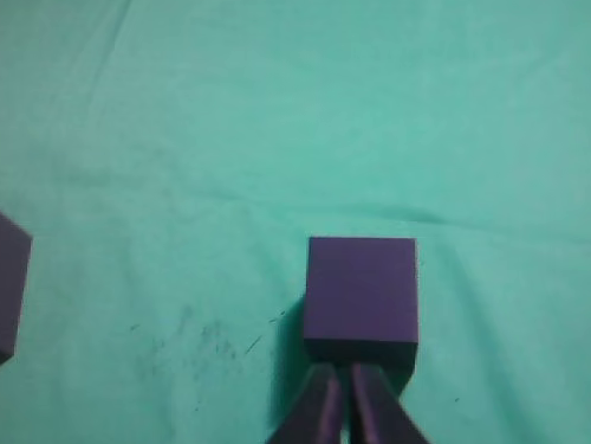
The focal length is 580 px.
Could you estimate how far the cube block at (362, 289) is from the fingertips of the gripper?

Roughly 6.2 inches

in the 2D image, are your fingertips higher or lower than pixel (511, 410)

Higher

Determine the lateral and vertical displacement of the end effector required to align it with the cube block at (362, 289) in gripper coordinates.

0.5 inches to the right, then 2.5 inches down

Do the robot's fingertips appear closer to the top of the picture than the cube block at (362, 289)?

No

